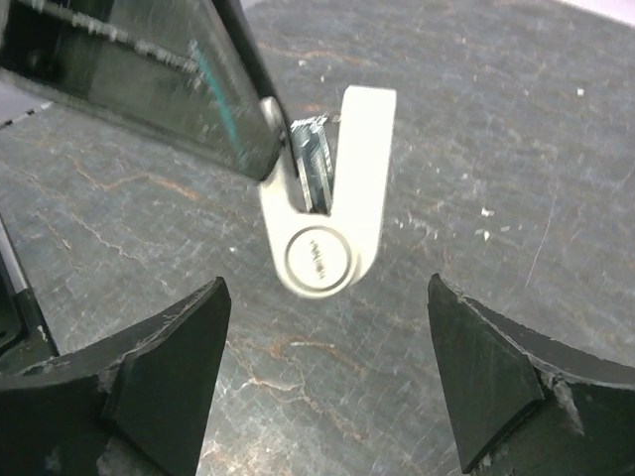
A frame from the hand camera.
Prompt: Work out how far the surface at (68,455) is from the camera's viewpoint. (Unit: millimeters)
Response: 62 mm

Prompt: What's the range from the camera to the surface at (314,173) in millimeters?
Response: 133 mm

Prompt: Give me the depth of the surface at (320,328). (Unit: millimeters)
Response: 331 mm

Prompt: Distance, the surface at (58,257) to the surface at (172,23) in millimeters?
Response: 363 mm

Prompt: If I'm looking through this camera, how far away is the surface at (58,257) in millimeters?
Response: 411 mm

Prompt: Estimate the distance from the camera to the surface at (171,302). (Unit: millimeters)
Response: 364 mm

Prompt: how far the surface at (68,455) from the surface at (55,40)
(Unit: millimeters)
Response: 115 mm

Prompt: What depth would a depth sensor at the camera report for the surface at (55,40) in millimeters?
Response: 124 mm

